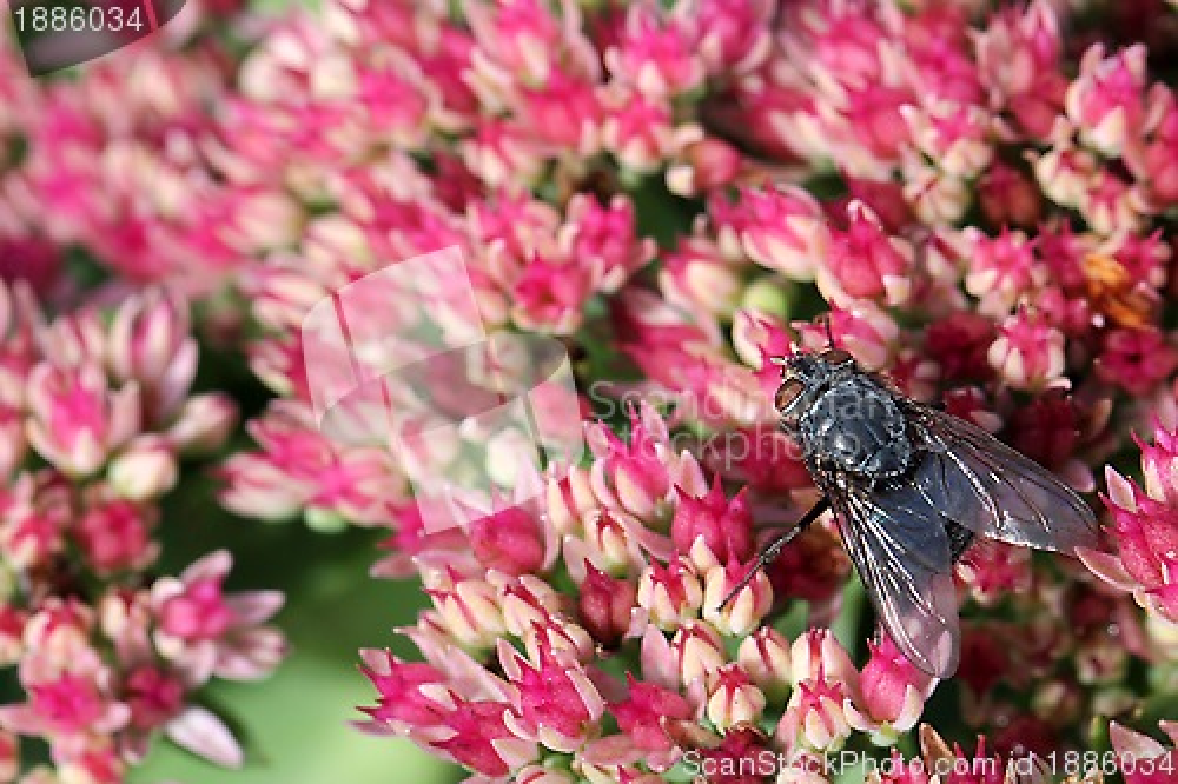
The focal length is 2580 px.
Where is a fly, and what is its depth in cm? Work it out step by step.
Position in the image: (915, 495)
Opposite edges: (778, 363), (1070, 552)
Apparent size = √((1070 − 778)² + (552 − 363)²) = 348 px
Physical size ≈ 1.2 cm
Distance = focal length × physical size / apparent size = 2580 × 1.2 / 348 = 8.9 cm
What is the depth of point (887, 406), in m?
0.09
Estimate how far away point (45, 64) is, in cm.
12.5
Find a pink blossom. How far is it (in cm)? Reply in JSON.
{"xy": [154, 351], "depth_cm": 10.8}
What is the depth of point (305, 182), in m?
0.11
